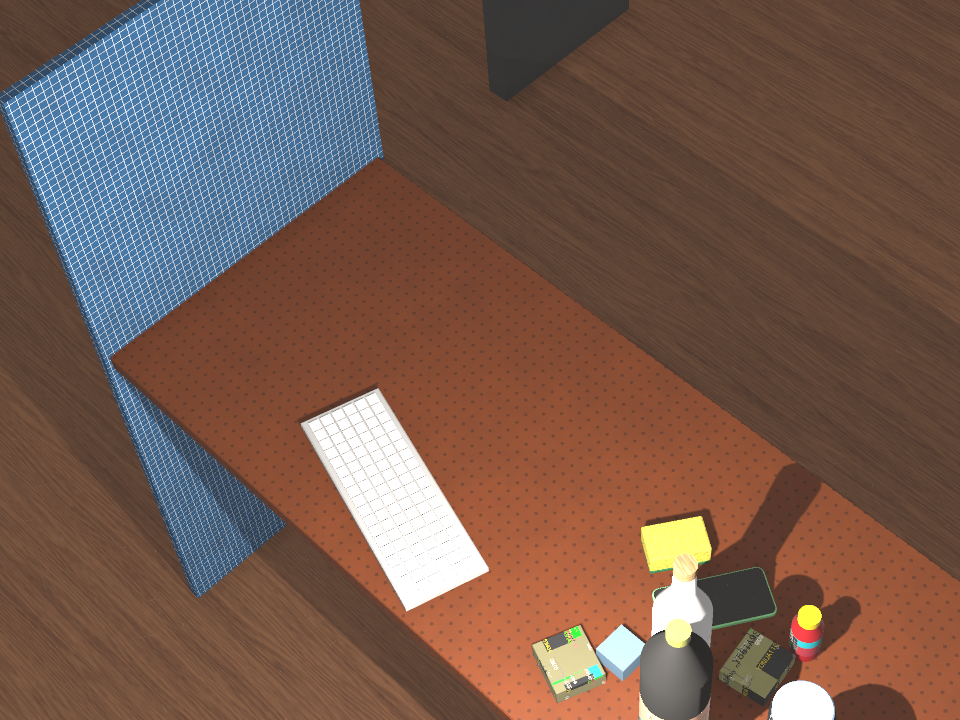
Relative to the camera, point <380, 616> sits at a depth of 3.3 m.
Seen from the camera, of the box at <568, 664> and point <481, 714> the further one is point <481, 714>.
The actual distance between the box at <568, 664> and point <318, 43> is close to 1.0 m.
